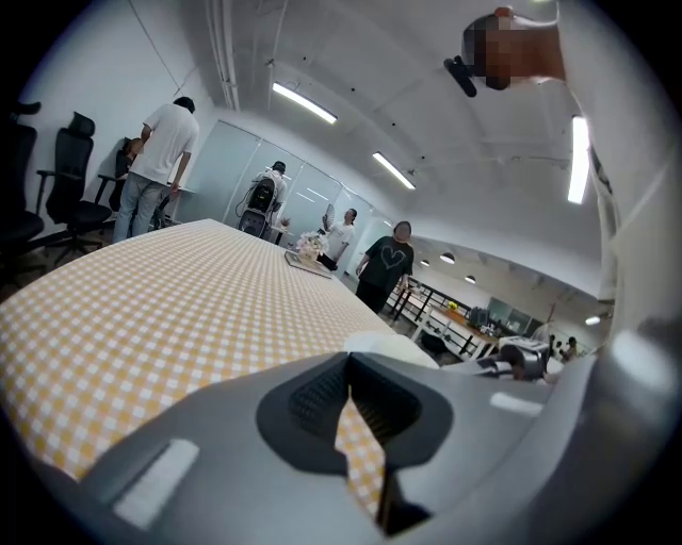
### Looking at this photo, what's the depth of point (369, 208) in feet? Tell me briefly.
The depth is 14.2 feet.

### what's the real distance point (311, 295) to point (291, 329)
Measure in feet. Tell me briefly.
Roughly 0.7 feet in a straight line.

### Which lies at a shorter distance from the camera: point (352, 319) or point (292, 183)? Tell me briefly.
I'd say point (352, 319).

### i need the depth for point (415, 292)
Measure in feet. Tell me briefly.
Around 10.3 feet.

